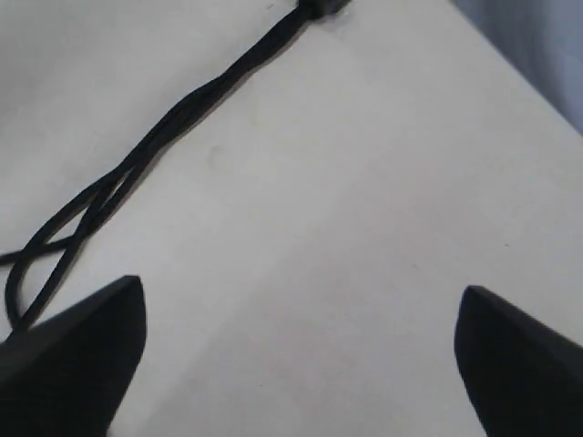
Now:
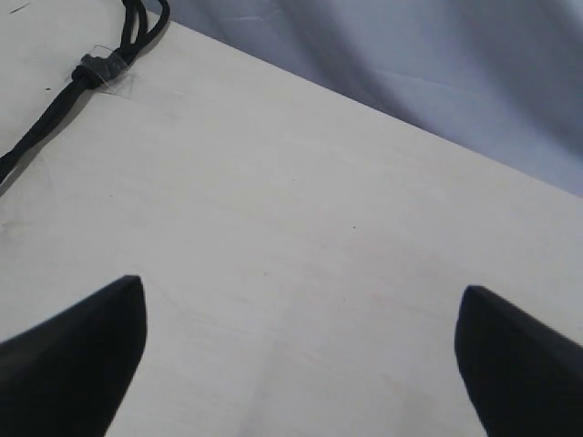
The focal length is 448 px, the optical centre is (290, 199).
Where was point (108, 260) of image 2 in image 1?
[291, 207]
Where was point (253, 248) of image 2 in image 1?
[414, 237]
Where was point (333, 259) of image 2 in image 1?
[482, 272]
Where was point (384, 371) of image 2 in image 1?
hidden
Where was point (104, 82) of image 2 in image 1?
[325, 14]
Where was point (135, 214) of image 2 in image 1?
[320, 169]
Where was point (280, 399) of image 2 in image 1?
[401, 382]
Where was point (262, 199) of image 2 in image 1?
[434, 190]
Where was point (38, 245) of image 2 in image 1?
[237, 173]
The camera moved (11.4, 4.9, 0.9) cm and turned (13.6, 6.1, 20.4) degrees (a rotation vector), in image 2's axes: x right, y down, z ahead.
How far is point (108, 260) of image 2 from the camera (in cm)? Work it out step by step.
Match in image 1: (291, 207)
Lens distortion: small
Without the rotation = (291, 207) rotated by (-13.6, -6.1, -20.4) degrees = (265, 322)
Shift in x = 265 - 108 = 157 px
Pixels from centre = 265 - 290 = -25 px
Depth = (focal length · move right - pixels from centre · move ahead) / shift = (448 · 11.4 - (-25) · 0.9) / 157 = (5107.2 - (-22.5)) / 157 = 5129.7 / 157 = 32.7 cm
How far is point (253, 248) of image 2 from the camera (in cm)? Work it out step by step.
Match in image 1: (414, 237)
Lens distortion: small
Without the rotation = (414, 237) rotated by (-13.6, -6.1, -20.4) degrees = (393, 305)
Shift in x = 393 - 253 = 140 px
Pixels from centre = 393 - 290 = 103 px
Depth = (focal length · move right - pixels from centre · move ahead) / shift = (448 · 11.4 - 103 · 0.9) / 140 = (5107.2 - 92.7) / 140 = 5014.5 / 140 = 35.8 cm
